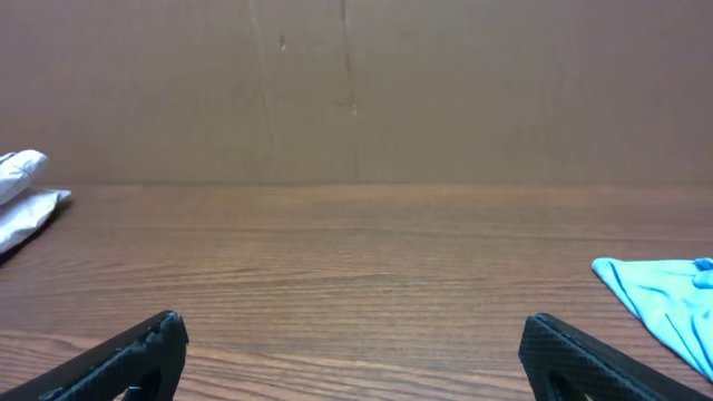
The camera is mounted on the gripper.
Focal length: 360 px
How far is the brown cardboard wall at (357, 90) located from the spot at (446, 56)?
14.3 centimeters
How far is the spot at (281, 320) located from the spot at (615, 20)?
56.5 centimeters
How far is the spot at (31, 244) located from the spot at (598, 206)?
82.8 centimeters
How far is the spot at (611, 120) located from the spot at (33, 371)?
75.1 centimeters
